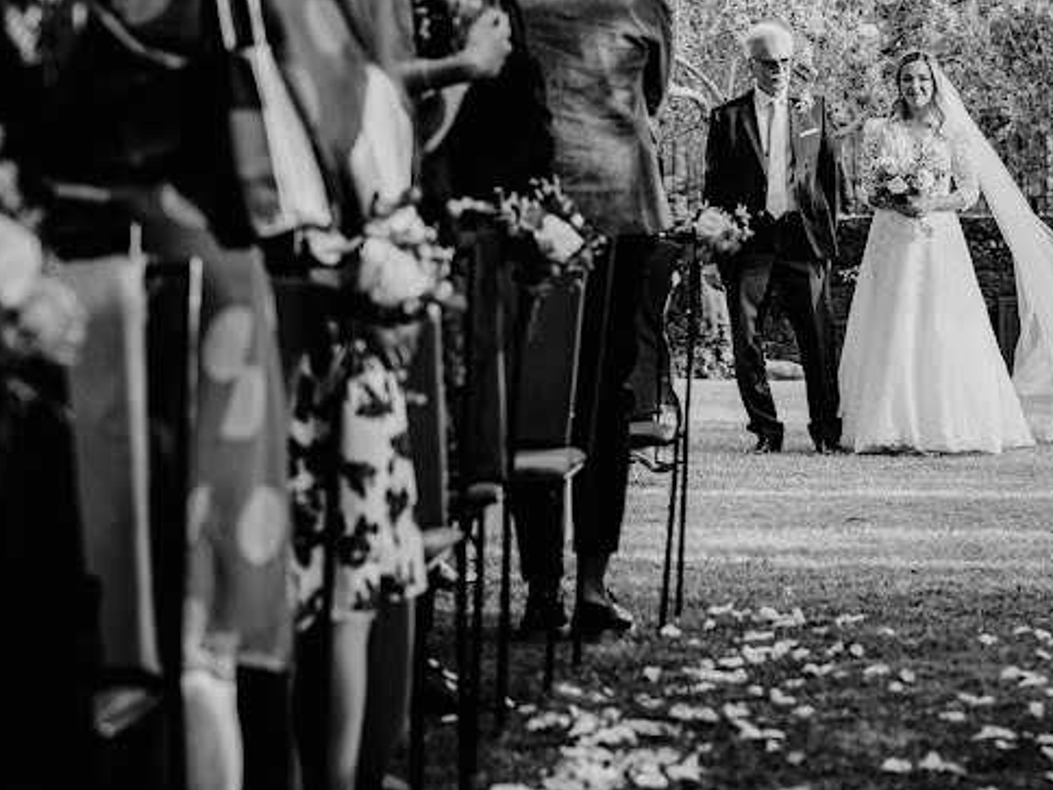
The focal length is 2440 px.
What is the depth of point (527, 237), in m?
6.02
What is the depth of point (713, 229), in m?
9.12
